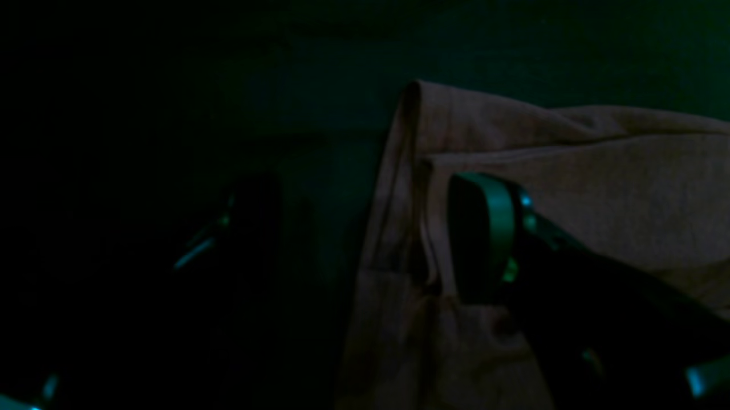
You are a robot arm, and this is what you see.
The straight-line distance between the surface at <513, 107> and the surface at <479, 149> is 0.027 meters.
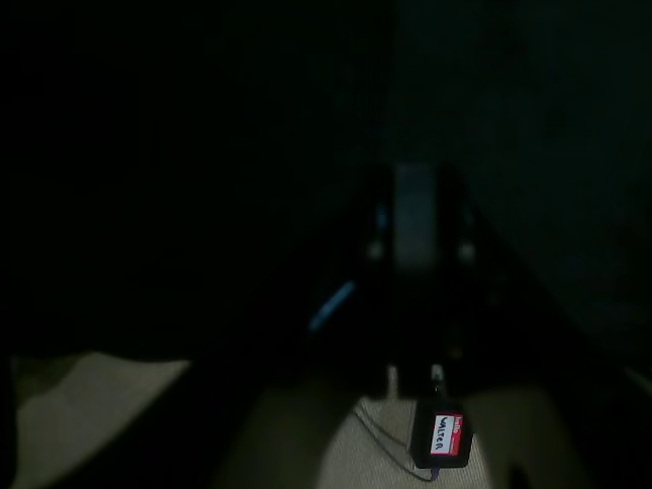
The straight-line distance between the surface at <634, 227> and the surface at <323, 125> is 0.110 meters.
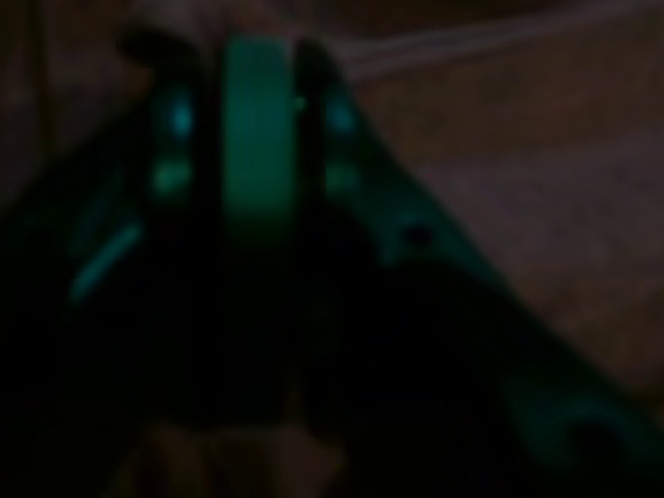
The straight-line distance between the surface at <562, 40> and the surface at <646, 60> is 0.019 meters.
